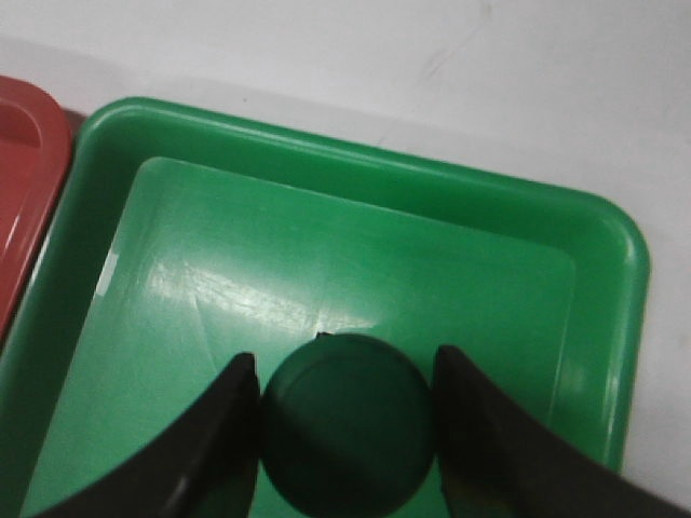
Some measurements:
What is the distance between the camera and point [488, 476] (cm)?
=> Depth: 7.8 cm.
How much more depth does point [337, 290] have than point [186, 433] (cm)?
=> Looks like 15.1 cm.
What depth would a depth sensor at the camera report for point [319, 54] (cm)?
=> Its depth is about 25.4 cm.
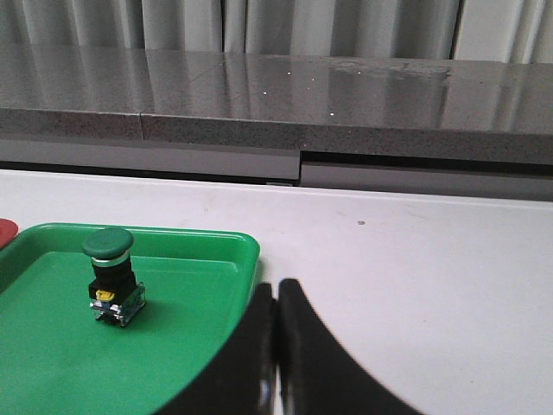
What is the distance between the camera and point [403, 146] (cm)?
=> Depth: 55.7 cm.
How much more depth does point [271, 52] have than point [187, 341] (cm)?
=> Looks like 80.3 cm.
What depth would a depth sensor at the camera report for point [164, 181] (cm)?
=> Its depth is about 62.5 cm.
